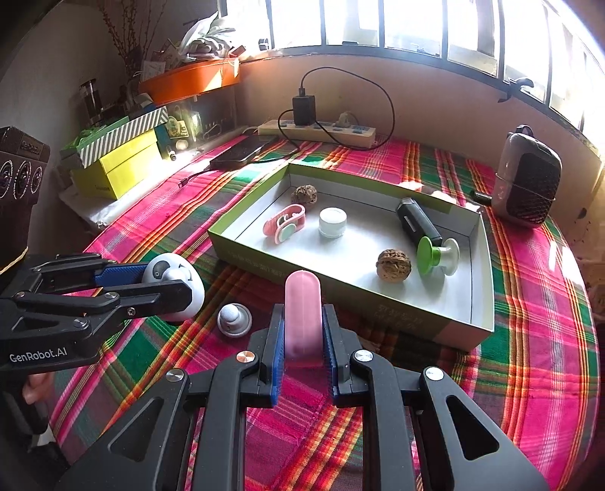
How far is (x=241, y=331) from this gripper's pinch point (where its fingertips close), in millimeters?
55

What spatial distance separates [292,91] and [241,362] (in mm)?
609

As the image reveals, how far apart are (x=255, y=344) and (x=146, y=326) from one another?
0.15 metres

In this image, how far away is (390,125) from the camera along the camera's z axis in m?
0.45

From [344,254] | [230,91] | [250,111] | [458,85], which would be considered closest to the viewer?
[344,254]

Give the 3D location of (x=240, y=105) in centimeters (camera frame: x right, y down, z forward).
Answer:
(-17.4, -42.6, 55.7)

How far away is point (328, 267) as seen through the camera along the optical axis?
20.3 centimetres

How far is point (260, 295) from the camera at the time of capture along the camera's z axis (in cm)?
18.8

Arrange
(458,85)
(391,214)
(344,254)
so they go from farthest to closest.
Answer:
(458,85) > (391,214) > (344,254)

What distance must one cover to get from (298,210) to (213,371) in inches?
7.50

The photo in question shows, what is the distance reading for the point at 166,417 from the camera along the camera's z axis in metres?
0.04

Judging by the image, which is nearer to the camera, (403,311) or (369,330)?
(403,311)

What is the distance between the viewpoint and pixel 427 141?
1.424 ft

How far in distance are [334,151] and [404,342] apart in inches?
13.82

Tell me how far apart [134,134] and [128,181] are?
0.321ft

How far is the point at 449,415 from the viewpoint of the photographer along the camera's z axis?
0.144 ft

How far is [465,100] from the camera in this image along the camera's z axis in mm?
321

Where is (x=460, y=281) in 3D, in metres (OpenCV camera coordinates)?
(0.149, 0.026, 0.180)

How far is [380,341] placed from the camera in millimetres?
153

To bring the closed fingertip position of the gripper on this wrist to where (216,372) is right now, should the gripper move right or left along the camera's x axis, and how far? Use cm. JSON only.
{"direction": "left", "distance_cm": 3.0}

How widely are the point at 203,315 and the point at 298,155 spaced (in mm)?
316

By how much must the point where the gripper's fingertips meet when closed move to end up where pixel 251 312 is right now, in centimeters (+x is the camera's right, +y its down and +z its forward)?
(-4.0, 1.0, 4.8)

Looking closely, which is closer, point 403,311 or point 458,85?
point 403,311

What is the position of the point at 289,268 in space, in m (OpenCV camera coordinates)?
(-0.008, 0.011, 0.167)

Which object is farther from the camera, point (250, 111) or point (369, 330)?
point (250, 111)

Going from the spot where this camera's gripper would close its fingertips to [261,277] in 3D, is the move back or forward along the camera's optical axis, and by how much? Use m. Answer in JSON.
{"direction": "forward", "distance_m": 0.067}

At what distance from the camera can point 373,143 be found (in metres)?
0.41
